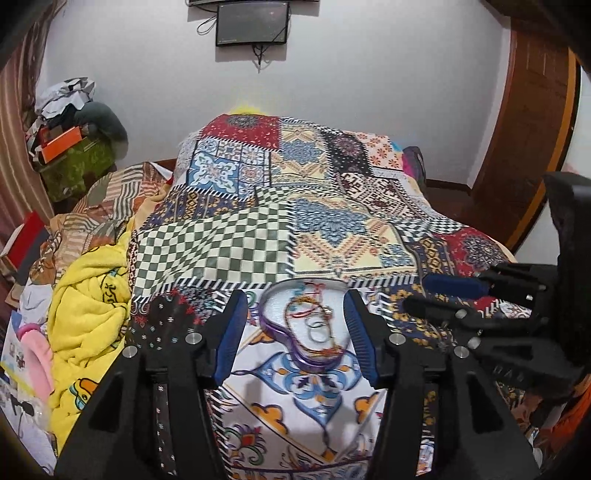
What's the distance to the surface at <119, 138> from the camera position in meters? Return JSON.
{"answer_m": 1.092}
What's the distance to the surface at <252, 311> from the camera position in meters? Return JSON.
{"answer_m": 0.238}
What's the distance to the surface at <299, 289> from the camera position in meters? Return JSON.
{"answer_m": 0.244}
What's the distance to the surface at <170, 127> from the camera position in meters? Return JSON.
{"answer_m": 1.191}
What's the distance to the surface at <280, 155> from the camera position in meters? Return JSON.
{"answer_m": 0.621}
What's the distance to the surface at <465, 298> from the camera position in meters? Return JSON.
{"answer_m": 0.138}
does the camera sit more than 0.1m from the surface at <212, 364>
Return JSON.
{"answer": false}
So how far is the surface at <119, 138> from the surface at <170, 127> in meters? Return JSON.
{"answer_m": 0.403}
